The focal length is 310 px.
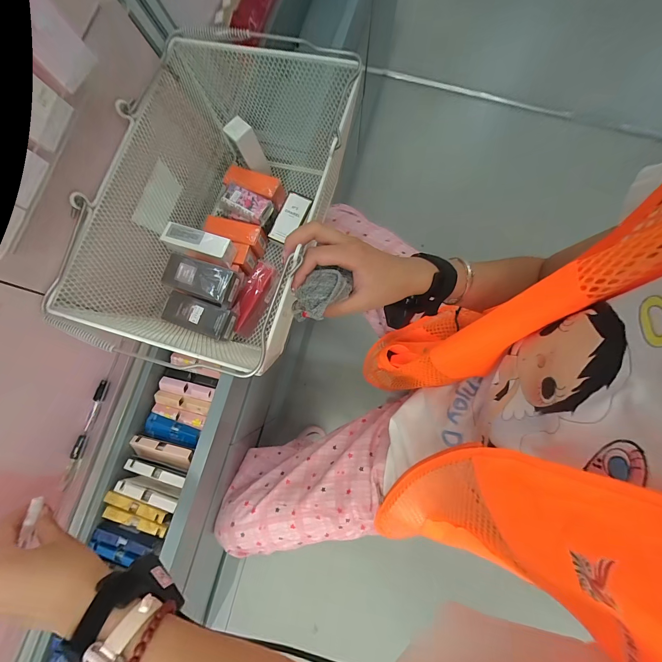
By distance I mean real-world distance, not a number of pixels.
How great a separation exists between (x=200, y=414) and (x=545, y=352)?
450 millimetres

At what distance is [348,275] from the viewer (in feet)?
1.00

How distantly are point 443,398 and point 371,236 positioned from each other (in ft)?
1.12

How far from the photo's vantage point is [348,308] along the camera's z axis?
0.31 metres

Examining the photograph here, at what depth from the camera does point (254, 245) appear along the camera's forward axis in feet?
1.43

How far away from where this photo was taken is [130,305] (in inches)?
15.79

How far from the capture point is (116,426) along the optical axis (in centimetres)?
44.9

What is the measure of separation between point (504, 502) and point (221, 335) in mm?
341

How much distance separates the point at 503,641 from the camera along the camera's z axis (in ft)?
0.79

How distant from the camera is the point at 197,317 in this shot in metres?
0.38

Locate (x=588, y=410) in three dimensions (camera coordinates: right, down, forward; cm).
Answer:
(17.8, 5.5, 21.1)

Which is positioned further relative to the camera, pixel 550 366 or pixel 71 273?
pixel 71 273

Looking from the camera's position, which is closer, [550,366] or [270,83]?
[550,366]

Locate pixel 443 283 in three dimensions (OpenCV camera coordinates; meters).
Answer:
(0.124, -0.052, 0.336)

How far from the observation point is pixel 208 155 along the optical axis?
0.46m

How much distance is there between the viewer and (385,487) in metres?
0.49

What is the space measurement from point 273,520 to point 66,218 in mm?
512

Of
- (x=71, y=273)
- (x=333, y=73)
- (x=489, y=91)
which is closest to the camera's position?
(x=71, y=273)

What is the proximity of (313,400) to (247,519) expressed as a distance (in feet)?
2.09

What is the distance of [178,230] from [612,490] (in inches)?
19.31

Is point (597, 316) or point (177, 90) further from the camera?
point (177, 90)

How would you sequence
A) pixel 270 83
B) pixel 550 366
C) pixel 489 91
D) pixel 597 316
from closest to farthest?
1. pixel 597 316
2. pixel 550 366
3. pixel 270 83
4. pixel 489 91

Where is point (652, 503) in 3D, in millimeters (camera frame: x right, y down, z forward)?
(165, 89, 157)
